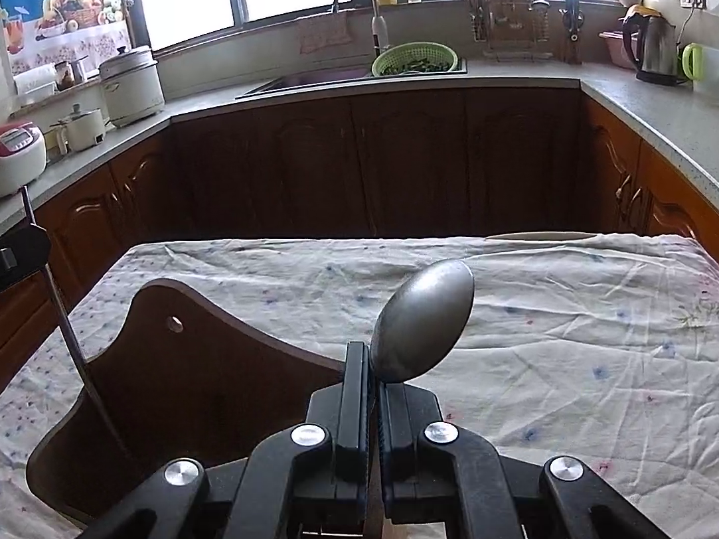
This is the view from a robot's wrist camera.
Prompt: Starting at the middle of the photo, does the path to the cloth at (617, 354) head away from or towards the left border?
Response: Away from.

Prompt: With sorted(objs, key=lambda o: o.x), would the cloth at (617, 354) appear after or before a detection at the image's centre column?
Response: After.

